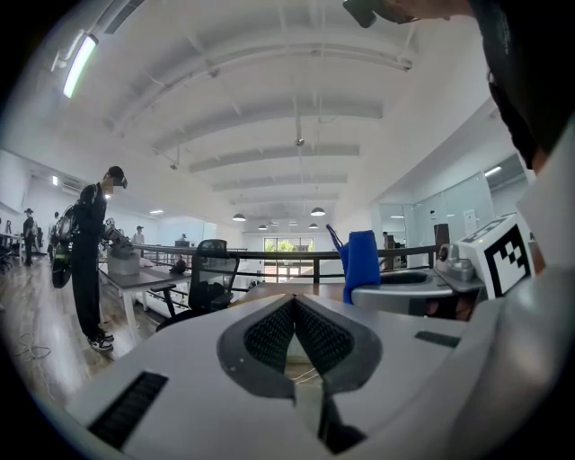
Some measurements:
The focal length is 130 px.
From where this photo was taken, how far away is the cloth at (359, 263)? Tell me briefly.
=> Depth: 0.14 metres.
What distance is there between the spot at (378, 197) and the cloth at (359, 263)? Tell me briefly.
=> They're about 3.41 metres apart.
Looking at this photo, what's the depth of the spot at (397, 161)? Tell me briefly.
=> Roughly 1.83 metres from the viewpoint.
Verify: the spot at (183, 188) has smaller depth from the camera than the spot at (298, 288).
=> no
depth of the spot at (378, 197)
Tell me briefly.
=> It's 2.80 metres away.
How far away from the viewer does the spot at (370, 155) sit? Tell me briefly.
=> Maybe 2.75 metres.
